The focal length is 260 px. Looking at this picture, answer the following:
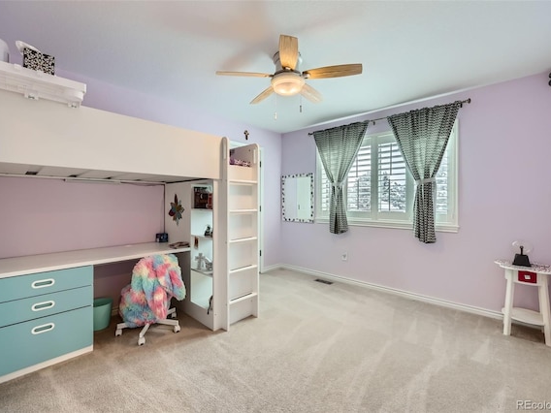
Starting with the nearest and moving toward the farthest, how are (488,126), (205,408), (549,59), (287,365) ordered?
(205,408), (287,365), (549,59), (488,126)

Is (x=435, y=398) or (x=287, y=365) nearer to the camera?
(x=435, y=398)

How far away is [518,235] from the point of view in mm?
2742

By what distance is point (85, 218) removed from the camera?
2630 mm

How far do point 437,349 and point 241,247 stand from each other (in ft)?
6.42

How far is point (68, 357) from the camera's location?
197 cm

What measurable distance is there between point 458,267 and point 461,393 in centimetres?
171

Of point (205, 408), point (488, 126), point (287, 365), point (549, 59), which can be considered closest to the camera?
point (205, 408)

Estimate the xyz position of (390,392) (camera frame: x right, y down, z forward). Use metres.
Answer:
(0.75, 1.21, 1.73)

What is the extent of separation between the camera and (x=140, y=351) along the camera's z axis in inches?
83.5

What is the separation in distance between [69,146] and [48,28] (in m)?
0.98

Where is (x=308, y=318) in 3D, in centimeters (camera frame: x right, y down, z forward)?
(35, 119, 280)

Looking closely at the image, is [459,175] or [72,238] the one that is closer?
[72,238]

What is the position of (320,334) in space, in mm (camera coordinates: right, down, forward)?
(419, 1199, 2458)

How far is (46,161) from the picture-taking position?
1.64 meters

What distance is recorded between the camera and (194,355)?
2.08 meters

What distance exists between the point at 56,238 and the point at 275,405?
8.02 ft

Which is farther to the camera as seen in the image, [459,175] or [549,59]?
[459,175]

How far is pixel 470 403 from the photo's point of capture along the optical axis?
1639 millimetres

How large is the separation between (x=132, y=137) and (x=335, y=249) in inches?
128

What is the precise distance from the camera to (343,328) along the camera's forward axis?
8.53ft

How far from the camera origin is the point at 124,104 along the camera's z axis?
287cm

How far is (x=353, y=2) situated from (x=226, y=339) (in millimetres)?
2745
